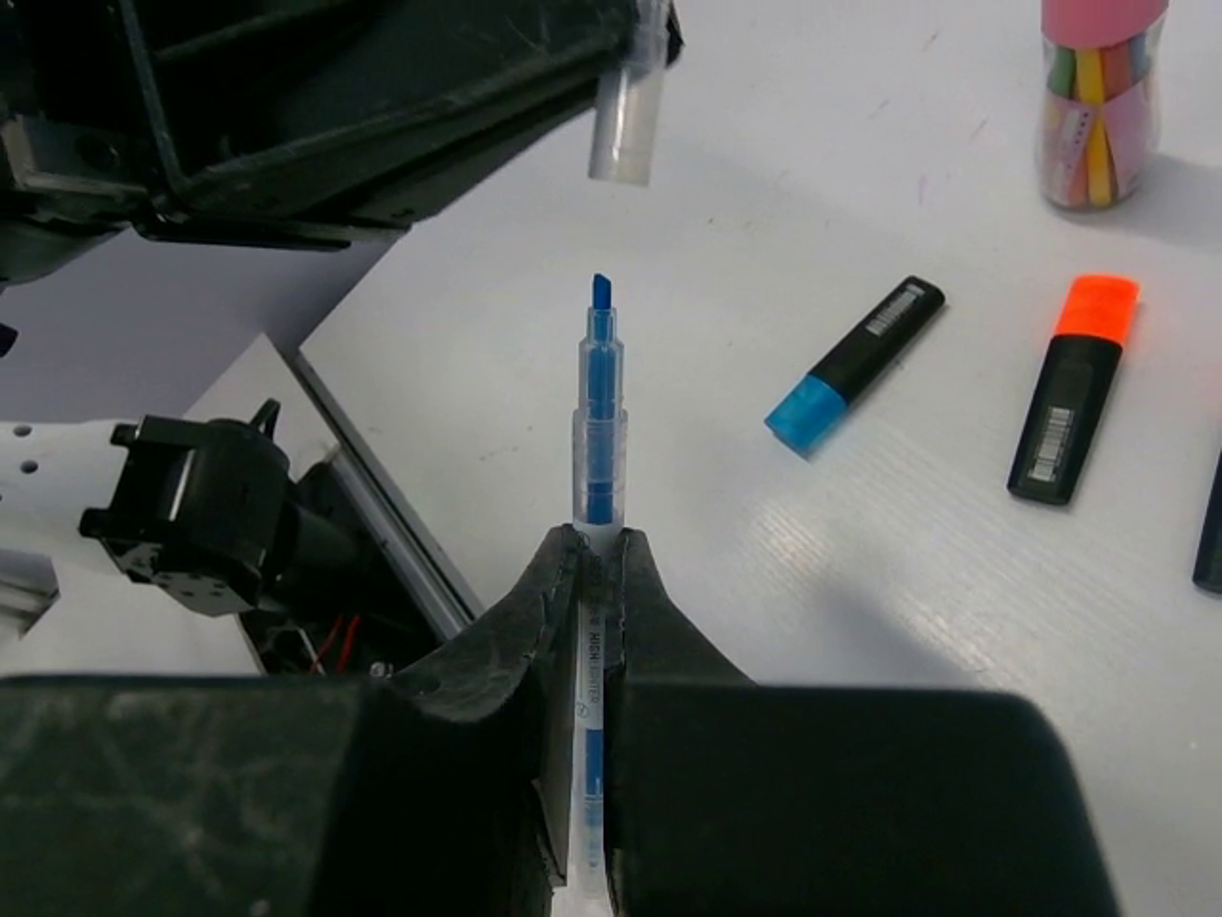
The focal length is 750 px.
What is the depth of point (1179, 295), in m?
0.318
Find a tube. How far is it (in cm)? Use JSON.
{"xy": [1102, 106], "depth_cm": 30.5}
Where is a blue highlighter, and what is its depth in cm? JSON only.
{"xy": [858, 365], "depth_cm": 36.0}
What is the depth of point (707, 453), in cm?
39.3
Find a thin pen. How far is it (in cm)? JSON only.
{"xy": [602, 409], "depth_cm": 13.2}
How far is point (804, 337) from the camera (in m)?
0.398
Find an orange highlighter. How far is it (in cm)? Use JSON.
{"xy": [1074, 388], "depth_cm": 30.7}
